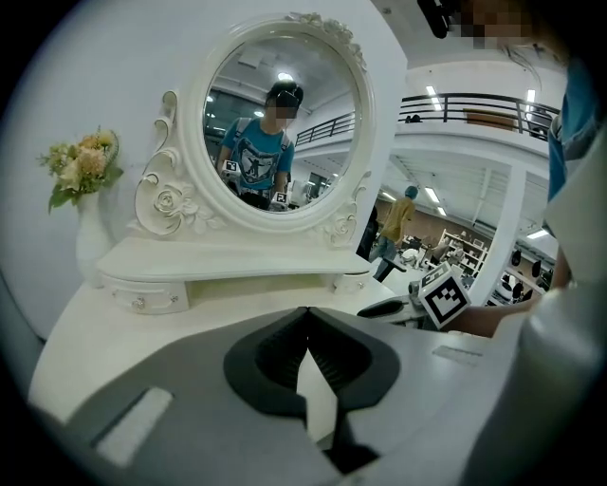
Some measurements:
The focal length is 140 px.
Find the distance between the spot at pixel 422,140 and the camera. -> 163 centimetres
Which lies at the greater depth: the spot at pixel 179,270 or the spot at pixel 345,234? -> the spot at pixel 345,234
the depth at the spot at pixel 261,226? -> 35 centimetres
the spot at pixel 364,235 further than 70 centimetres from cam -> yep
